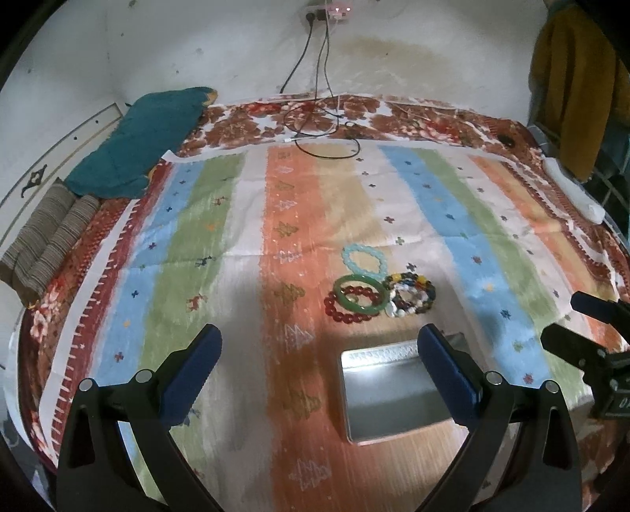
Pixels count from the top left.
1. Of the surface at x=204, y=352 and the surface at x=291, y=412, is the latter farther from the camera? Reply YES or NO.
YES.
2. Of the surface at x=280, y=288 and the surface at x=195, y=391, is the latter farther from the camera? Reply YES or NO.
NO.
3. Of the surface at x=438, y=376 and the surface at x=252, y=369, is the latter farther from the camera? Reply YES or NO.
YES.
